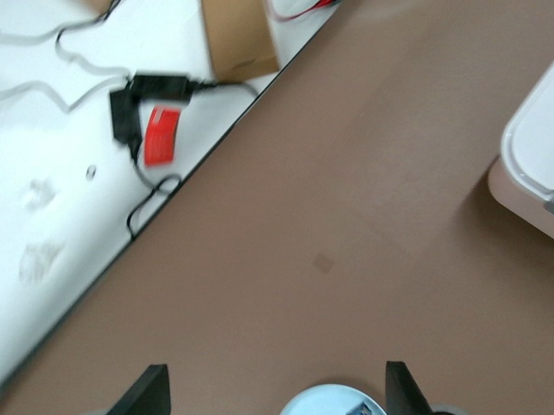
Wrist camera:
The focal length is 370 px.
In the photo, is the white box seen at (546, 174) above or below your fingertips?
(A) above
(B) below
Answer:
A
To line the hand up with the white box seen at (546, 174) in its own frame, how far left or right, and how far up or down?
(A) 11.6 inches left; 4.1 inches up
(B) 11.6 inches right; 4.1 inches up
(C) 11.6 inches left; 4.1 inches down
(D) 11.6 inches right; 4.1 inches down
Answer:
B
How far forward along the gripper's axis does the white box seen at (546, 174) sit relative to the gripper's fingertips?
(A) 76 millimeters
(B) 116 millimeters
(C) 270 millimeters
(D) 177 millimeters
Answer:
C
